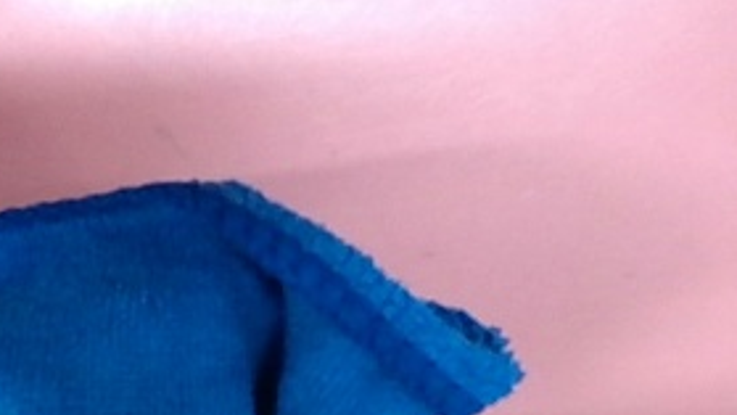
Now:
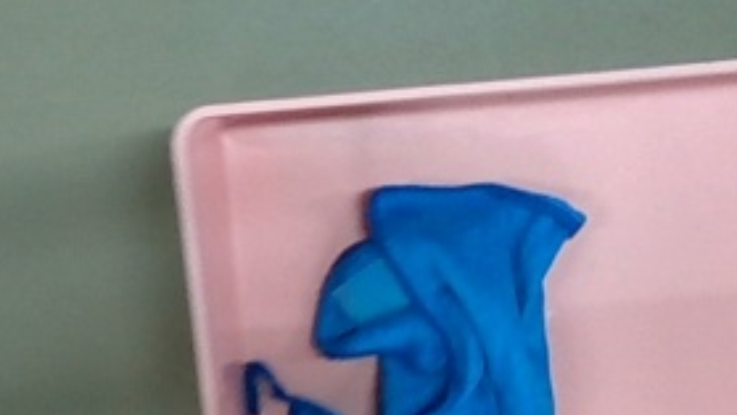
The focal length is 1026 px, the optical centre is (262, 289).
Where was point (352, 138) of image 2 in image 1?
out of view
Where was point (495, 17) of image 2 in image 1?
out of view
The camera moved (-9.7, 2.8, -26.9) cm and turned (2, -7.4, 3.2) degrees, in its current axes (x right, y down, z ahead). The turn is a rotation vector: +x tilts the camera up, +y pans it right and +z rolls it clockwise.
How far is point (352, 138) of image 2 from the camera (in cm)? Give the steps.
Match in image 1: out of view, so can't triangulate
Estimated depth ~ 47.1 cm
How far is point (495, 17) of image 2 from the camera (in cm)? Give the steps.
Match in image 1: out of view, so can't triangulate
Estimated depth ~ 45.5 cm
